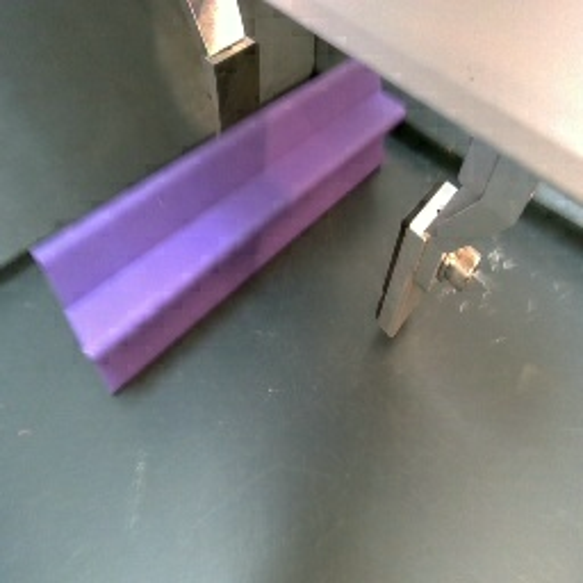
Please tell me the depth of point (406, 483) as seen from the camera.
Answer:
roughly 108 mm
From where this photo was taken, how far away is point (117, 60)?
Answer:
roughly 161 mm
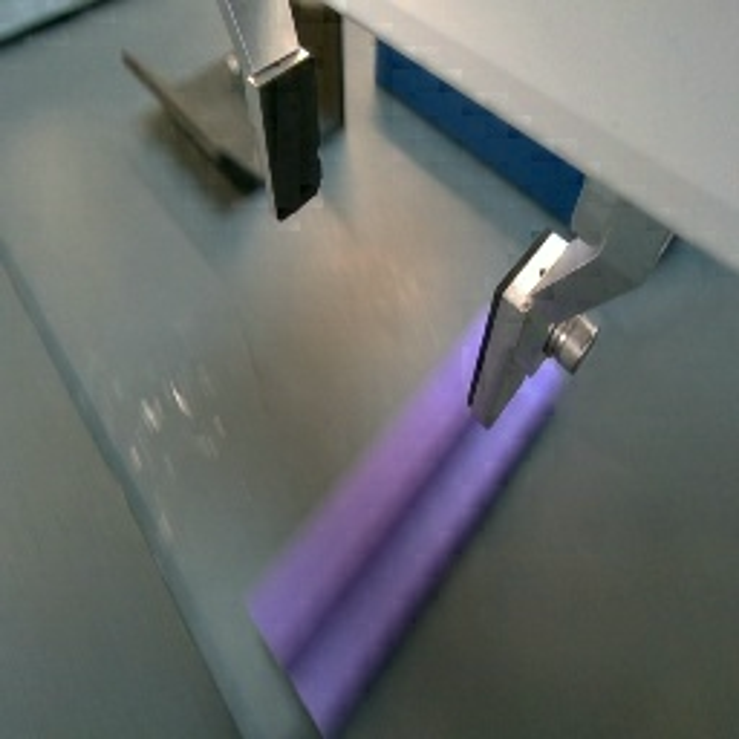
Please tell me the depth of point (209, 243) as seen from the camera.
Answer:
roughly 282 mm
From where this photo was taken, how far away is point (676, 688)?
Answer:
roughly 162 mm
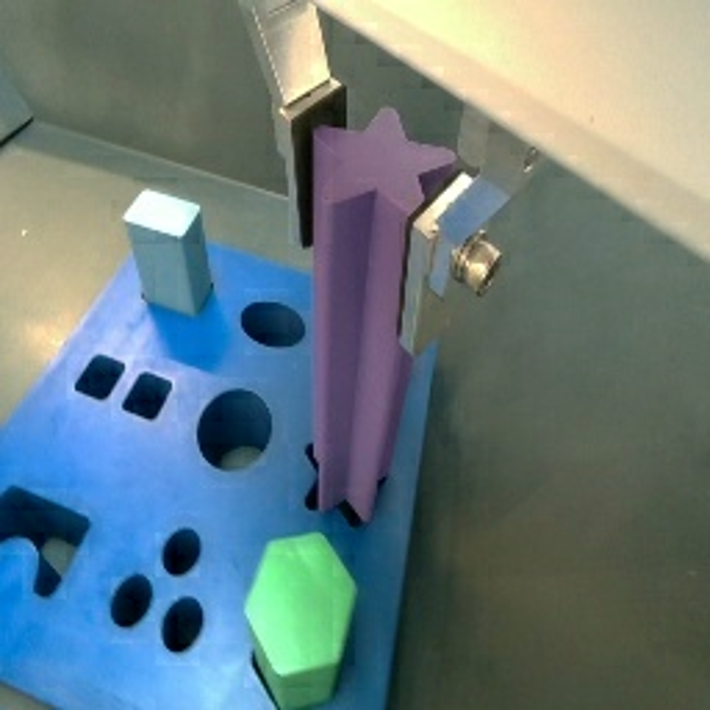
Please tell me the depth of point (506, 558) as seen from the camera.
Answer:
roughly 214 mm
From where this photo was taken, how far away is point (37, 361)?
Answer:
roughly 325 mm
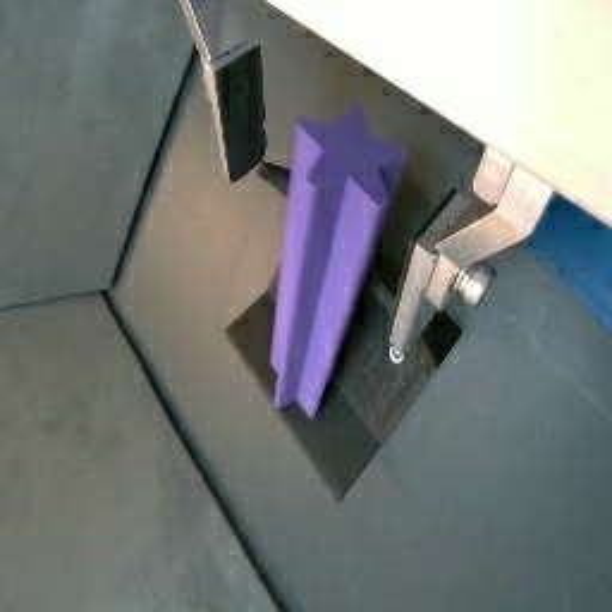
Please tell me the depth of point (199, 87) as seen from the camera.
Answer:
roughly 316 mm
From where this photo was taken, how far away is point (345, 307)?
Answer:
roughly 168 mm
